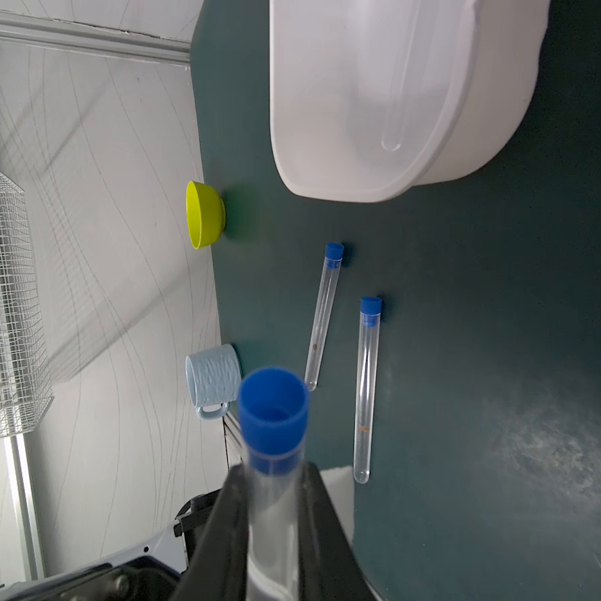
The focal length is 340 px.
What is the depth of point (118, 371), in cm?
68.1
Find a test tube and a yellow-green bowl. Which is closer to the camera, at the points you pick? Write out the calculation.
Test tube: at (369, 328), depth ~ 26.8 cm
Yellow-green bowl: at (205, 205), depth ~ 55.8 cm
Depths: 26.8 < 55.8
Answer: test tube
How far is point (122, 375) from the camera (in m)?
0.683
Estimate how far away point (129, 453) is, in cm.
69.1
